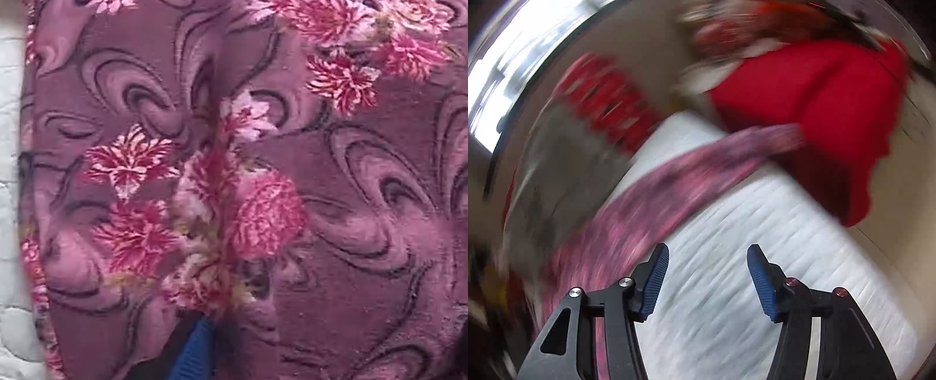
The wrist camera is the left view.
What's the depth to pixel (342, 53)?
139 millimeters
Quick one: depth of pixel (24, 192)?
136 millimeters
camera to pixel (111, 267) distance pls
126 millimeters
